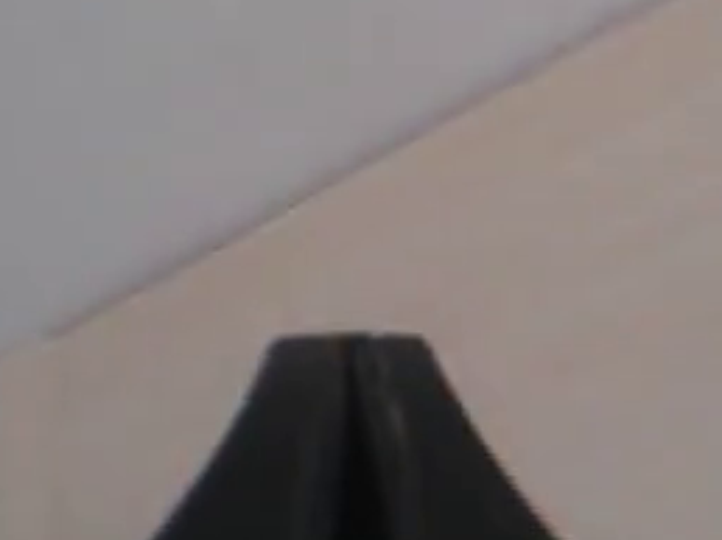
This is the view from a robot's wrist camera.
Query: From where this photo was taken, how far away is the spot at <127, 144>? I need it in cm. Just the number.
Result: 54.3
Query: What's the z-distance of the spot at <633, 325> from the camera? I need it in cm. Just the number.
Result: 47.0
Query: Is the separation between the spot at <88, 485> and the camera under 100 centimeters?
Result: Yes.
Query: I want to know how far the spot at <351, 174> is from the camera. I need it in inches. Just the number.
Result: 23.2
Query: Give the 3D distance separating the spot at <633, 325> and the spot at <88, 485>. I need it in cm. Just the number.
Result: 24.8
